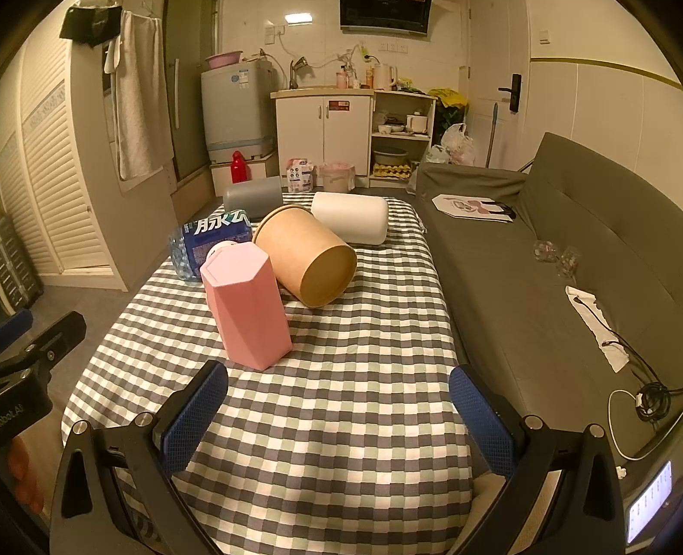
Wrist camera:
[request] If you measured from the camera, how much farther would the grey sofa @ (534, 264) be than the brown paper cup @ (308, 256) (centimeters)? Leave out the unit.
[reply] 47.4
[request] distance the grey sofa @ (534, 264) and the checked tablecloth @ (323, 385)
[centimeters] Leave out the unit.
[reply] 83.8
[request] what's the real distance the brown paper cup @ (308, 256) to the white cup @ (351, 217)
[centimeters] Leave out the unit.
[reply] 12.8
[request] From where this photo was taken, how far away is the checked tablecloth @ (323, 385) (centimeters)? Leave out the unit.
[reply] 20.7
[request] Which of the spot at pixel (179, 214) or the white cup @ (351, 217) is the shorter distance from the camera?
[reply] white cup @ (351, 217)
[request] Compare the pink hexagonal cup @ (247, 306) with the spot at pixel (539, 230): which one is closer to the camera?
[reply] pink hexagonal cup @ (247, 306)
[request] nearer the camera? the grey cup @ (252, 198) or the spot at pixel (333, 502)
[reply] spot at pixel (333, 502)
[request] Which is nearer to the camera, would you say: the spot at pixel (270, 173) or the spot at pixel (156, 94)?
[reply] spot at pixel (156, 94)
